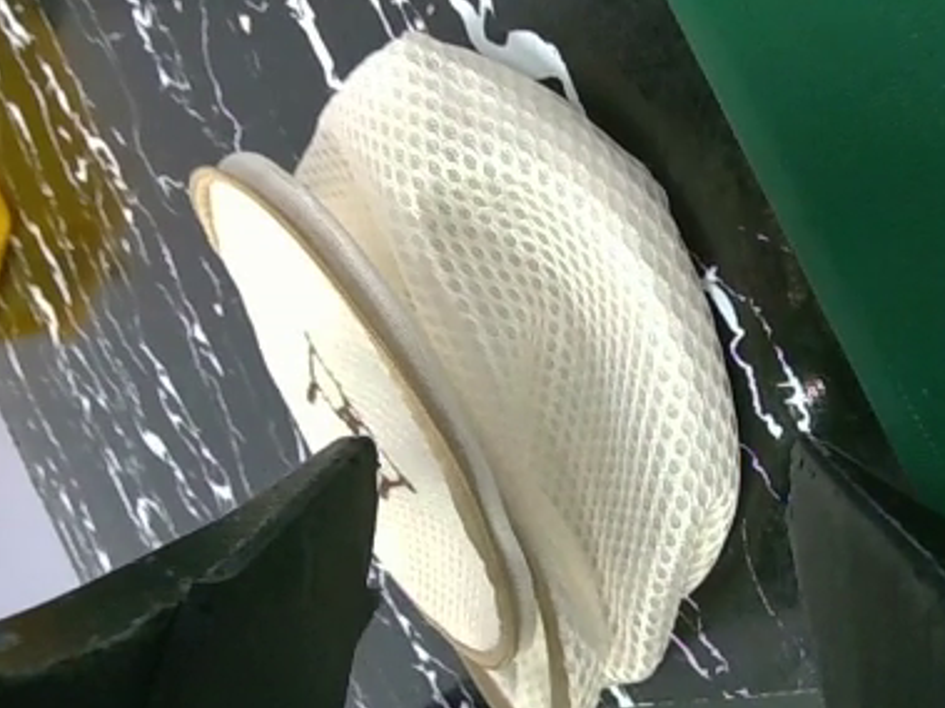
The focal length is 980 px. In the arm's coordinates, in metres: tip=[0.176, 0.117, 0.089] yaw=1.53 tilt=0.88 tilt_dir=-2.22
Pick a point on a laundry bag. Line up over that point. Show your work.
Laundry bag: at (554, 330)
Spot straight below the gripper: (855, 320)
Error right in the image: about -0.060 m
Error up in the image: about -0.010 m
Image right, in the arm's axes = (cos(yaw), sin(yaw)) = (cos(1.53), sin(1.53)) = (0.041, 0.999)
Image up, in the arm's axes = (-sin(yaw), cos(yaw)) = (-0.999, 0.041)
Move = error right * image right + error up * image up = -0.060 * (0.041, 0.999) + (-0.010) * (-0.999, 0.041) = (0.008, -0.060) m
New position = tip + move = (0.176, 0.117) + (0.008, -0.060) = (0.184, 0.057) m
Length of the move = sqrt(0.008^2 + (-0.060)^2) = 0.061 m
Lined up before the move (within 0.02 m)? 0.061 >= 0.02, so no
